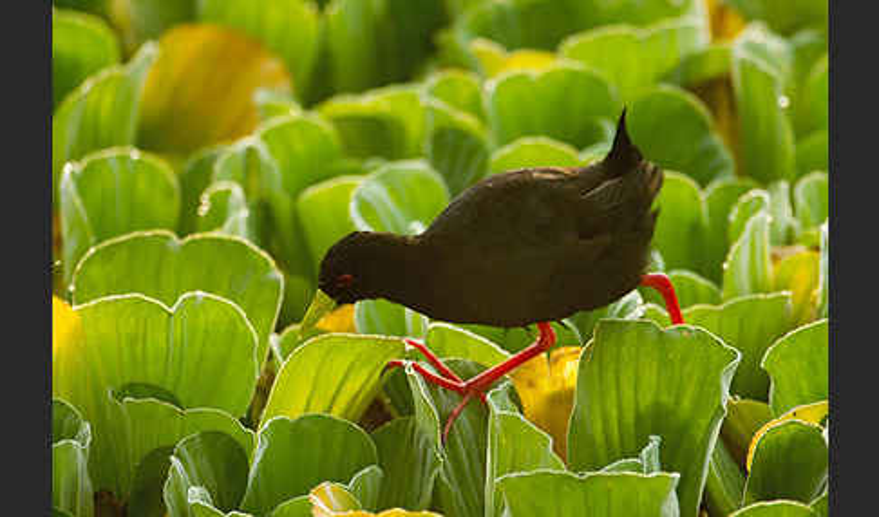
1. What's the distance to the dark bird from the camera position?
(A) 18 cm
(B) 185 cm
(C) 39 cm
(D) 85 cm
(D) 85 cm
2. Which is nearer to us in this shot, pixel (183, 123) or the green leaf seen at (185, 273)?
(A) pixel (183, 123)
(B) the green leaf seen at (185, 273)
(B) the green leaf seen at (185, 273)
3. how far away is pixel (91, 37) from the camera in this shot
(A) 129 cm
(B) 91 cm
(A) 129 cm
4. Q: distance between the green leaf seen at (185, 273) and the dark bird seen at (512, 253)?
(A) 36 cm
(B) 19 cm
(B) 19 cm
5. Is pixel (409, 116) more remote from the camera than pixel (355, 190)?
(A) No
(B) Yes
(B) Yes
